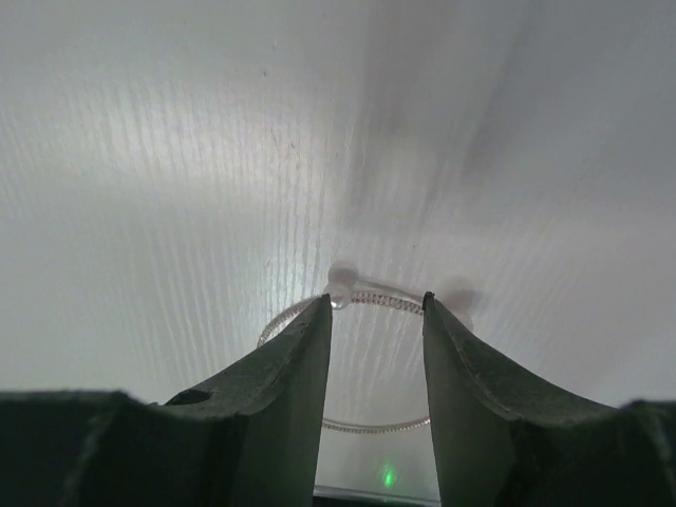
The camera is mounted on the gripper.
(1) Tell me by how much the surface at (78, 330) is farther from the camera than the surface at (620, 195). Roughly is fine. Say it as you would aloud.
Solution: eighty-three millimetres
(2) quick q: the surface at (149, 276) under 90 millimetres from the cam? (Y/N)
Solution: N
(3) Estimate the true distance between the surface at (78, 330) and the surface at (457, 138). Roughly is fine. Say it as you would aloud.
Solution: one hundred ninety-four millimetres
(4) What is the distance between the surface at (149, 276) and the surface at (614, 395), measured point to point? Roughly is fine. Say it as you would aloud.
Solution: two hundred twenty-one millimetres
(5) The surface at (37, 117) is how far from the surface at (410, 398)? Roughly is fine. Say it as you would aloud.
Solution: one hundred ninety-three millimetres
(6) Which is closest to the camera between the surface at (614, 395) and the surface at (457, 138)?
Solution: the surface at (457, 138)
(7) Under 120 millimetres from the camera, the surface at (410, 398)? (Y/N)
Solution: N
